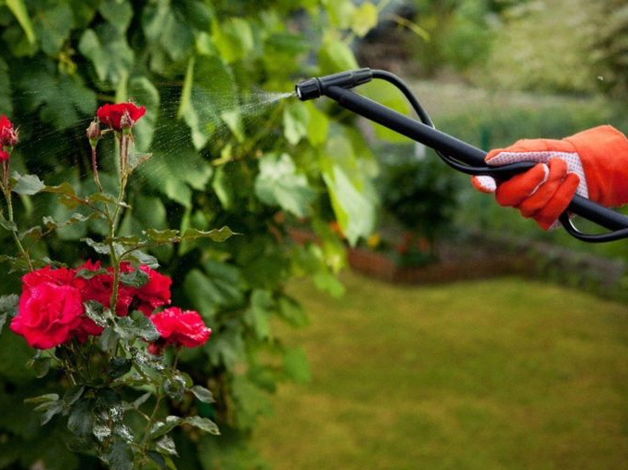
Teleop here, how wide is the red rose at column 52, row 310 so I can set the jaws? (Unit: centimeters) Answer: 8.0 centimeters
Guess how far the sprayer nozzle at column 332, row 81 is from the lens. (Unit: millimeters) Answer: 1268 millimeters
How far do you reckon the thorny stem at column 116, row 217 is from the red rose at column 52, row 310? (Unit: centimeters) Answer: 15.7 centimeters
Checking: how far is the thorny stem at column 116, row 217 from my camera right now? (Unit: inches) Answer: 49.1 inches
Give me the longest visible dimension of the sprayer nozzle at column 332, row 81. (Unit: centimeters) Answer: 9.0 centimeters
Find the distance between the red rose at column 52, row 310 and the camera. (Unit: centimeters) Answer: 113.5 centimeters
